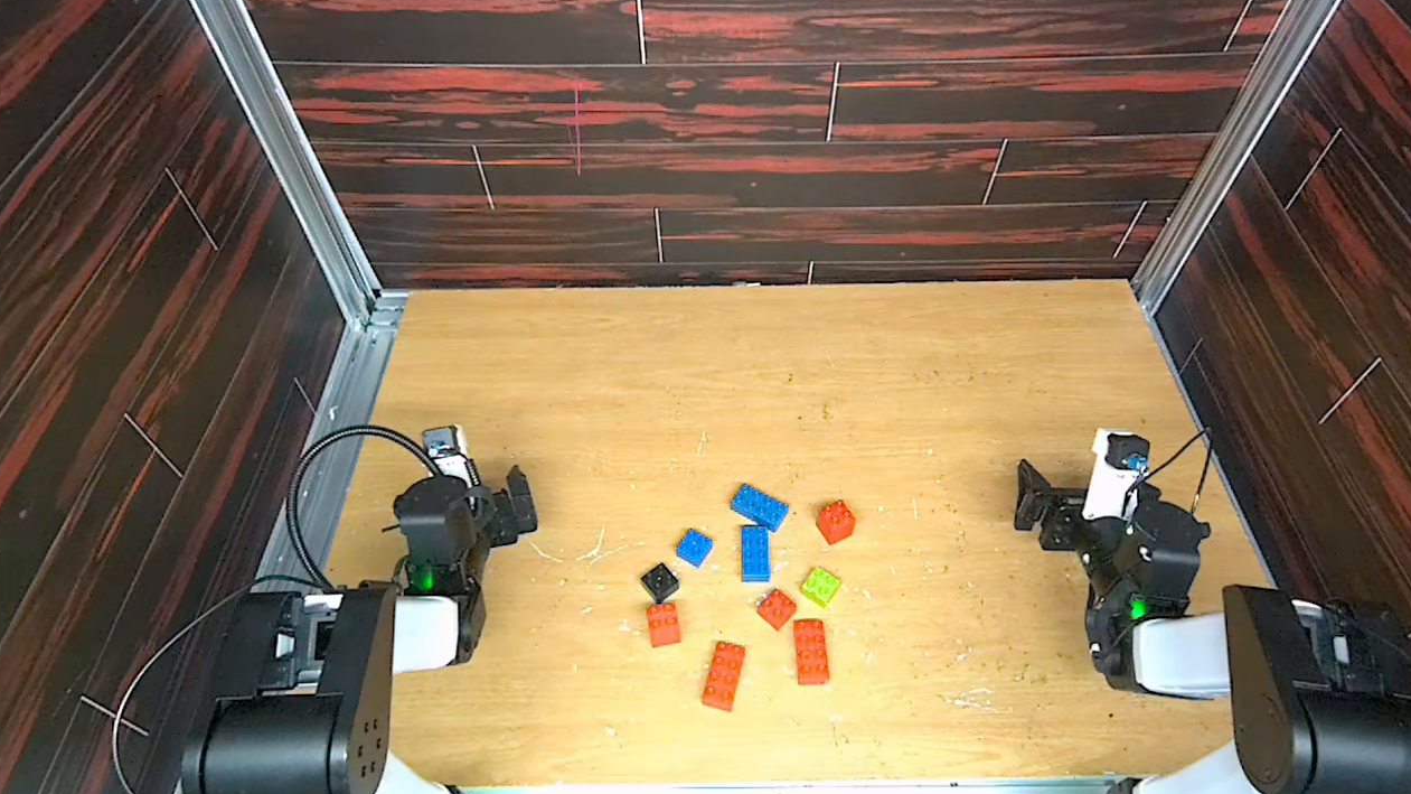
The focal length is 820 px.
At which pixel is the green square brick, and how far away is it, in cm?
(819, 585), 92.6 cm
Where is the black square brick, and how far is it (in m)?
(659, 580), 0.924 m
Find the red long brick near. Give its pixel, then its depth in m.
(718, 690), 0.853 m
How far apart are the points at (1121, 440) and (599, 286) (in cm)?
75.8
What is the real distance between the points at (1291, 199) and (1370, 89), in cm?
14.2
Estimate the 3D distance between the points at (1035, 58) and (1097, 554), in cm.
56.5
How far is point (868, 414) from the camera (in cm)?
109.7
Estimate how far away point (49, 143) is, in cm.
68.5
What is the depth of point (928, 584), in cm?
94.3
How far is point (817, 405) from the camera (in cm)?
110.4
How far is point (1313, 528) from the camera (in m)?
0.920
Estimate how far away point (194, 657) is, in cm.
87.6
